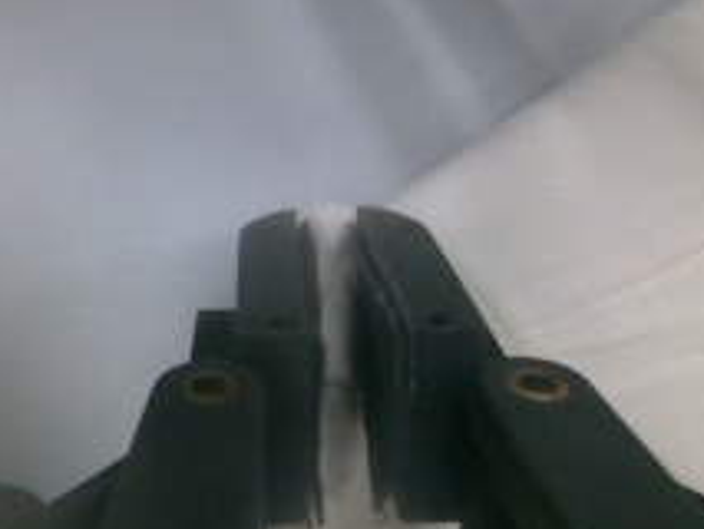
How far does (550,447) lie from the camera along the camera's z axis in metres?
0.064

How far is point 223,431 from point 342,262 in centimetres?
3.5

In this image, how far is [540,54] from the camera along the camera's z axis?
0.140m

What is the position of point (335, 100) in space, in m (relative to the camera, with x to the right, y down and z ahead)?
(-0.003, -0.030, 0.131)

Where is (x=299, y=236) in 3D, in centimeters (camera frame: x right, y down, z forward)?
(-0.7, -0.4, 9.3)

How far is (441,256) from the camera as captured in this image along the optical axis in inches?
3.50

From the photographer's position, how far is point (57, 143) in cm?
12.3

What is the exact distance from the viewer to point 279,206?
4.06 inches

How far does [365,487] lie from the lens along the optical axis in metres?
0.084

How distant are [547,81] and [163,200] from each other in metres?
0.074

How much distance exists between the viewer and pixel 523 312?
0.307ft

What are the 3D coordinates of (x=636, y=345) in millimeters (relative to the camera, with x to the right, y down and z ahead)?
(34, 10, 93)

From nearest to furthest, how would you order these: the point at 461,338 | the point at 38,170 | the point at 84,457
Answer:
the point at 461,338 → the point at 84,457 → the point at 38,170

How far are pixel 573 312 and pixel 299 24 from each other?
0.258ft

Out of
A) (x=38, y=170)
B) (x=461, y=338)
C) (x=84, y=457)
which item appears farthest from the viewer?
(x=38, y=170)

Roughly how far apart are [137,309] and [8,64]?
0.189 feet

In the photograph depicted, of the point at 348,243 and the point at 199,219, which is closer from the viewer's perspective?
the point at 348,243

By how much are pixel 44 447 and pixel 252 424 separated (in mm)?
53

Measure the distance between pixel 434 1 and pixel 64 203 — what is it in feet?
0.268

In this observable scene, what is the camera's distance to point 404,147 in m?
0.129

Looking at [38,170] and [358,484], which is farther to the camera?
[38,170]

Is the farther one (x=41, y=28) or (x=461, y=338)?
(x=41, y=28)

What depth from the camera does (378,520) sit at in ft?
0.272
